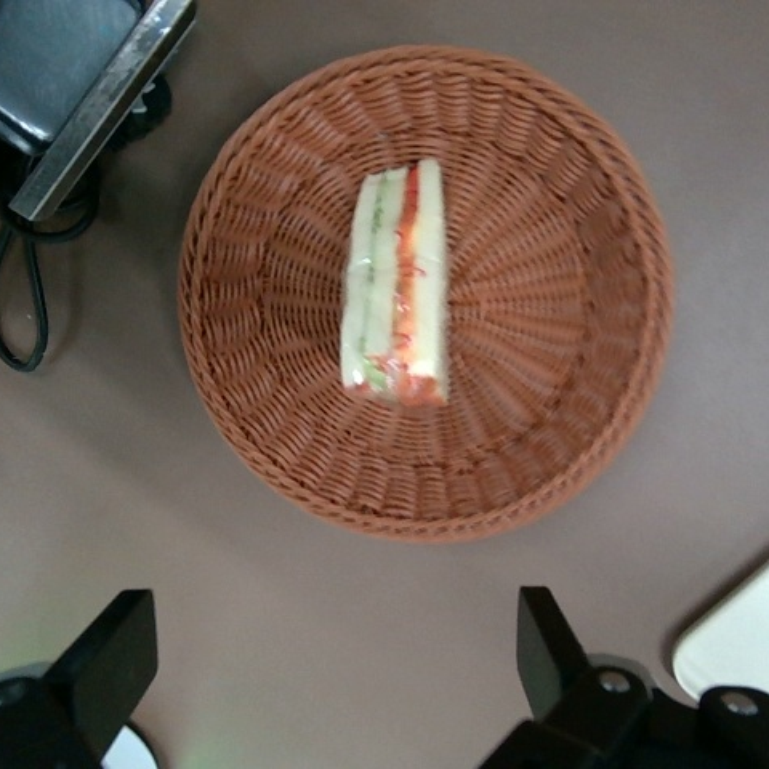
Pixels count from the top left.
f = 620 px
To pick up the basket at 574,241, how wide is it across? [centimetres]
29.1 centimetres
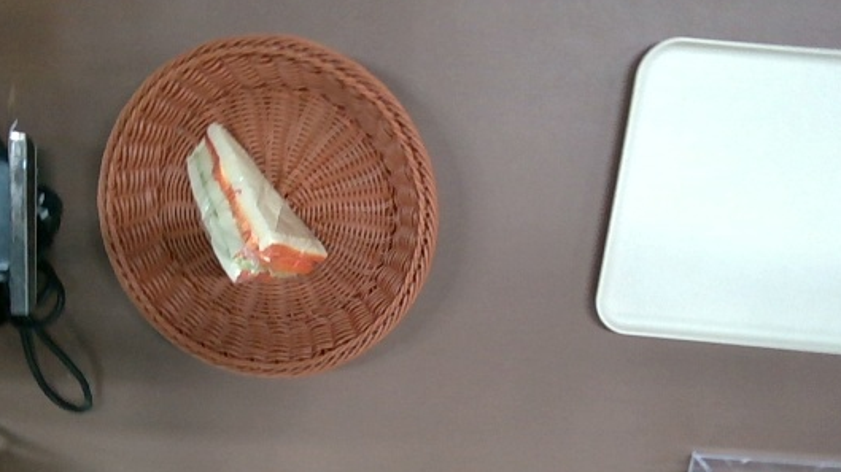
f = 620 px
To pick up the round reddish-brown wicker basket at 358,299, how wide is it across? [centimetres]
29.4 centimetres
